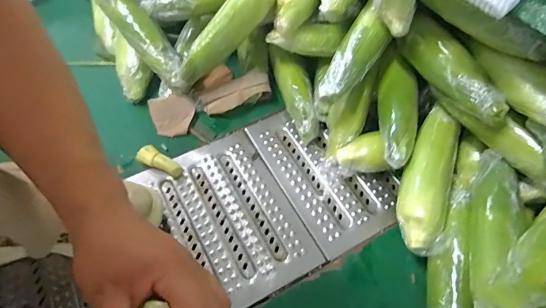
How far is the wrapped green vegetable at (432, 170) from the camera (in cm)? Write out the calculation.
Opposite edges: (439, 105), (415, 253)
Real size ≈ 18.8 cm
Apparent size = √((439 - 415)² + (253 - 105)²) = 150 px
Focal length ≈ 370 px
Distance from the camera = focal length × real size / apparent size = 370 × 18.8 / 150 = 46.4 cm
